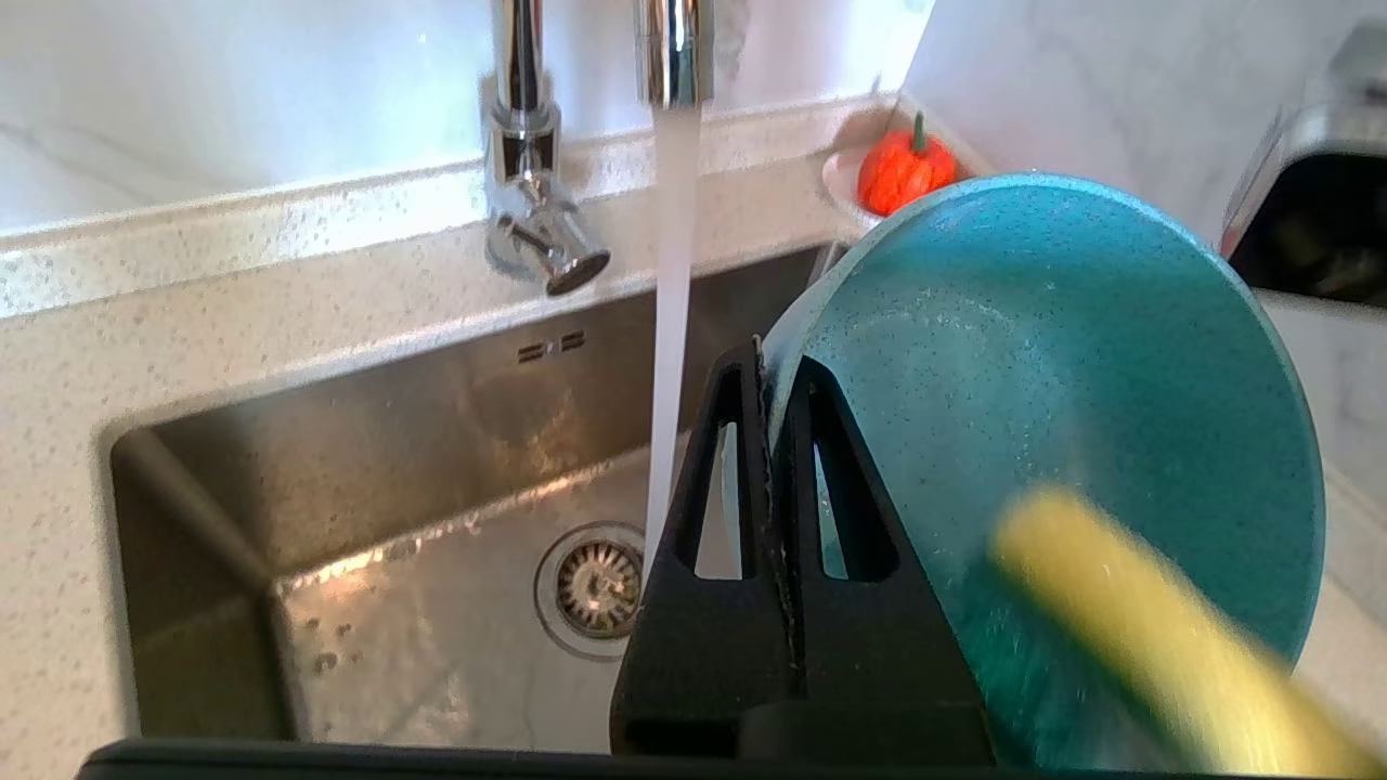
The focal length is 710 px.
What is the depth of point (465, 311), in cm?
44.1
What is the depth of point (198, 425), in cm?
38.7
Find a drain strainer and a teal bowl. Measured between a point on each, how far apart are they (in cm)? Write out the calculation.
Drain strainer: pixel (590, 567), depth: about 58.5 cm
Teal bowl: pixel (1052, 350), depth: about 17.9 cm
Gap in the image plane: about 23.3 cm
Depth gap = 58.5 - 17.9 = 40.6 cm
Distance = sqrt(gap in the image plane^2 + depth gap^2) = sqrt(23.3^2 + 40.6^2) = 46.8 cm
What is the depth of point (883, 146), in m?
0.528
